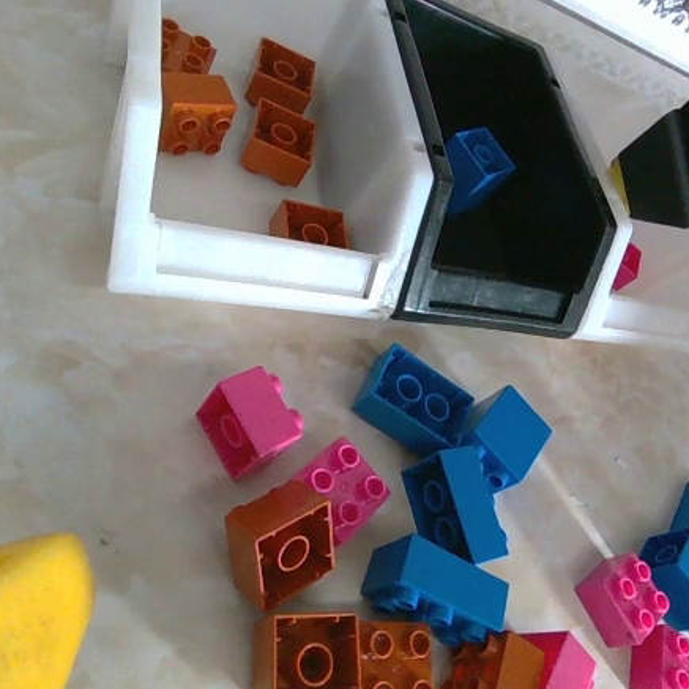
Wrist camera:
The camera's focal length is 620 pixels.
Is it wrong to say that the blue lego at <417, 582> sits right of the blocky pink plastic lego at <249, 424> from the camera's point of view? no
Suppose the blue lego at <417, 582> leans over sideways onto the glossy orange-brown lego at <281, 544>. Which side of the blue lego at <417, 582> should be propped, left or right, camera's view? left
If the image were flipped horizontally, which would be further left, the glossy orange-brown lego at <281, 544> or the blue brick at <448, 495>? the blue brick
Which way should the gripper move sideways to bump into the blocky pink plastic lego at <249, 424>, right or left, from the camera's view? left
